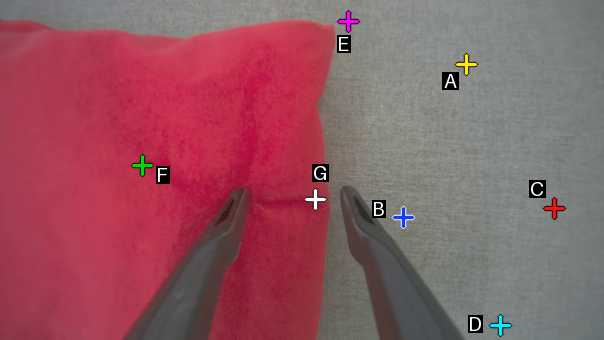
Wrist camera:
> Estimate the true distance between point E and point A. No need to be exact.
7 centimetres
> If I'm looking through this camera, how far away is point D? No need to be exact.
12 centimetres
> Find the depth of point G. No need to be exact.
12 centimetres
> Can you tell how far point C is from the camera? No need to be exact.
12 centimetres
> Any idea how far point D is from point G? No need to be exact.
12 centimetres
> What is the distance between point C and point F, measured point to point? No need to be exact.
21 centimetres
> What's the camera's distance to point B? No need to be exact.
12 centimetres
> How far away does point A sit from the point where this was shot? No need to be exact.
12 centimetres
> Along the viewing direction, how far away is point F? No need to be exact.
12 centimetres
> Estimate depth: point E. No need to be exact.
12 centimetres
